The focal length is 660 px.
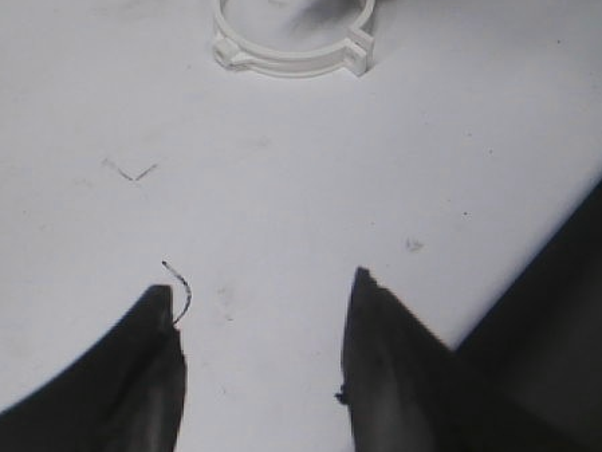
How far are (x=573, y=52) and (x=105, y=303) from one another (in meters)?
0.369

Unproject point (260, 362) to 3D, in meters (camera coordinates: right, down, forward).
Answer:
(-0.022, 0.073, 0.357)

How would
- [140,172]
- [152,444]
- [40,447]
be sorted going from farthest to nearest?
[140,172] > [152,444] > [40,447]

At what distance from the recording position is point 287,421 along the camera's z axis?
0.343 m

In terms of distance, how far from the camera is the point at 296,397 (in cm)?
34.9

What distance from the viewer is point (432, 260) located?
393mm

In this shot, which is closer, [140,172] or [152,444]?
[152,444]

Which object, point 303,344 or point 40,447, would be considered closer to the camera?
point 40,447

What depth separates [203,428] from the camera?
33.9 centimetres

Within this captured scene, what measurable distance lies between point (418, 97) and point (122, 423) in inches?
15.95

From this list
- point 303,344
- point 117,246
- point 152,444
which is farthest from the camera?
point 117,246

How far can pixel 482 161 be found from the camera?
16.98 inches

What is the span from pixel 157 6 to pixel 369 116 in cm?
18.9

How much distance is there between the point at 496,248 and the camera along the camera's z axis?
0.399m

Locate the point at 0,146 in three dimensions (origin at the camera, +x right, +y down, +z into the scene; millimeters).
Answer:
(-197, -52, 421)

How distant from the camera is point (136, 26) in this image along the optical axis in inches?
18.96

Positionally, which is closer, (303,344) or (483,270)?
(303,344)

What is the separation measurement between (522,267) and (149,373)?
1.099 feet

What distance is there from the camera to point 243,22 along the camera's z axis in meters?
0.489

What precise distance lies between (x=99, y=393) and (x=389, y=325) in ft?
0.147

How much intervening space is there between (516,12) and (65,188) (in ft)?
1.168

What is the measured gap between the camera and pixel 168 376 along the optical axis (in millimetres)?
107

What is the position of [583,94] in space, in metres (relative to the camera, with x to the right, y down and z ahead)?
(0.196, -0.091, 0.463)
